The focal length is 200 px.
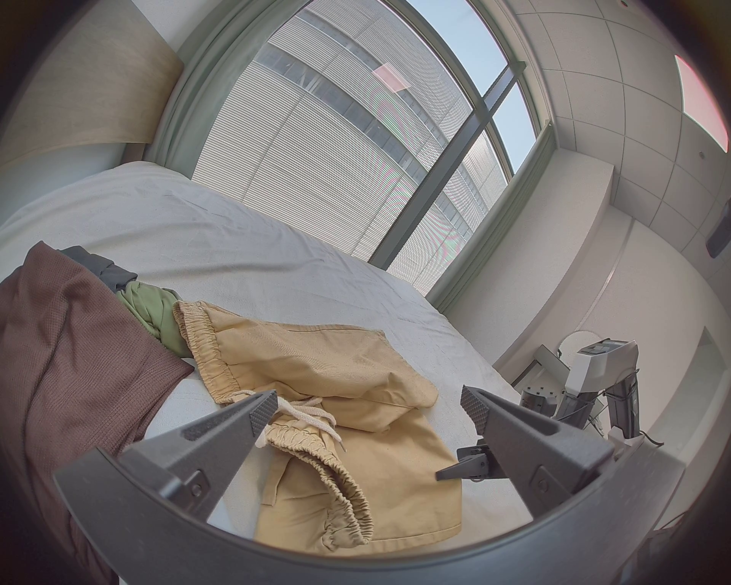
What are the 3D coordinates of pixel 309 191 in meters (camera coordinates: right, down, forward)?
(-0.313, -0.585, 1.017)

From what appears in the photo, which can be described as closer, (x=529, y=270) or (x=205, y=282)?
(x=205, y=282)

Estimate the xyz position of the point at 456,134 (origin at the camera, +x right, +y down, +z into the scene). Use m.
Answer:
(0.631, -1.110, 1.048)

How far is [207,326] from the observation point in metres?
0.171

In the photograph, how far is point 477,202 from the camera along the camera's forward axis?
1.559m

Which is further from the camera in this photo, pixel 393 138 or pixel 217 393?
pixel 393 138

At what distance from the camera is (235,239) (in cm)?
47.7

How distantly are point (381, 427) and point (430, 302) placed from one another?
1737mm

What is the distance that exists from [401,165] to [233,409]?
1.432 m

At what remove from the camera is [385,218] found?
133.7cm

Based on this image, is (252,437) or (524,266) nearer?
(252,437)

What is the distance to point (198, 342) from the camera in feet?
0.510

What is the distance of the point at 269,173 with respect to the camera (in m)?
0.868

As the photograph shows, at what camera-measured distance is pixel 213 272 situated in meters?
0.318

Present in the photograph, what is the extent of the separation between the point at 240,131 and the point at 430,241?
1509mm

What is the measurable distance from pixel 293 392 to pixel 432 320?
3.084 ft

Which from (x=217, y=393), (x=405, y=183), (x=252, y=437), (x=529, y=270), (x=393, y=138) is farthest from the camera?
(x=529, y=270)

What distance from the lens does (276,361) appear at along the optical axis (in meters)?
0.181

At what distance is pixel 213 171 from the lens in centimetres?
71.7

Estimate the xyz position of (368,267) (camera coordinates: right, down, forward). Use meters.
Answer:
(0.023, -0.165, 1.196)

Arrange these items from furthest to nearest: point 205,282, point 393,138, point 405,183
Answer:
point 405,183
point 393,138
point 205,282

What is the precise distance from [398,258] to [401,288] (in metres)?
0.372

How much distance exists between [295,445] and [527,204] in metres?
2.420
